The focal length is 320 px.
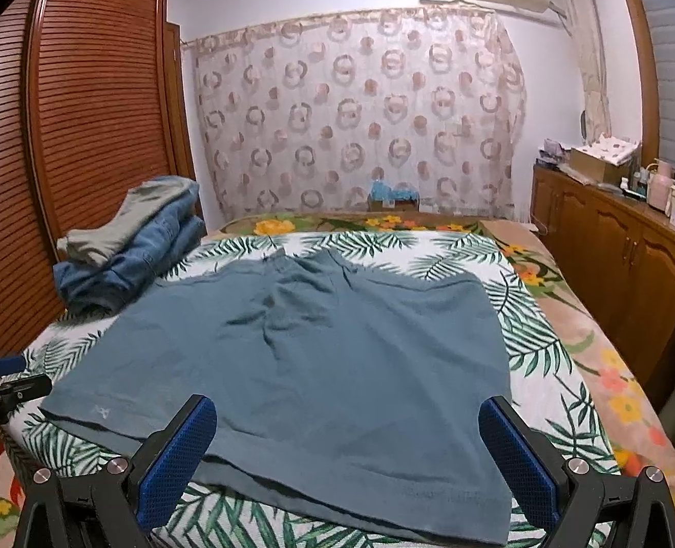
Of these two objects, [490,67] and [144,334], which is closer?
[144,334]

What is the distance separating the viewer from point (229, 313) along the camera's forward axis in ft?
0.97

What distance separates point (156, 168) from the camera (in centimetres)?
113.4

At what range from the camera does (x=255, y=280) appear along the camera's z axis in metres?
0.35

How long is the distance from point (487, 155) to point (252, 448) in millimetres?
2092

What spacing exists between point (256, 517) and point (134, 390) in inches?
5.93

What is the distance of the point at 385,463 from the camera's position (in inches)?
5.76

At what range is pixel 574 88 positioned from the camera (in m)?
1.44

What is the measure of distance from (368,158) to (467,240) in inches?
66.62

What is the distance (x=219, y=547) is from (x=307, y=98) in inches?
85.80

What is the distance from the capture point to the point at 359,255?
0.41 m

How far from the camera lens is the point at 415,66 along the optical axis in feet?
5.49

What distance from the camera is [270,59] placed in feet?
5.82

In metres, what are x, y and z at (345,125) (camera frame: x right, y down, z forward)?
(0.050, -0.957, 1.913)

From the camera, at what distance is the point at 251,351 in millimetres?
243

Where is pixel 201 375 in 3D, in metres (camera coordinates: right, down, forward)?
(-0.103, 0.074, 0.218)

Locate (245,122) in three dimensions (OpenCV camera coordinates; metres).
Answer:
(-0.626, -1.058, 1.984)

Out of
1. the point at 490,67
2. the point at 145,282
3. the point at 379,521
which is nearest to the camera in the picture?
the point at 379,521

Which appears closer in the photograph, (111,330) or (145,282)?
(111,330)

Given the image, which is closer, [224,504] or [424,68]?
[224,504]

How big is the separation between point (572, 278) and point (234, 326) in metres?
1.73

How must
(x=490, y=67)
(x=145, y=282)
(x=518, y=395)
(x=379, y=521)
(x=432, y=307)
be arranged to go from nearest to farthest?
(x=379, y=521) < (x=518, y=395) < (x=432, y=307) < (x=145, y=282) < (x=490, y=67)

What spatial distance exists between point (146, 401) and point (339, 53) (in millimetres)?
2144
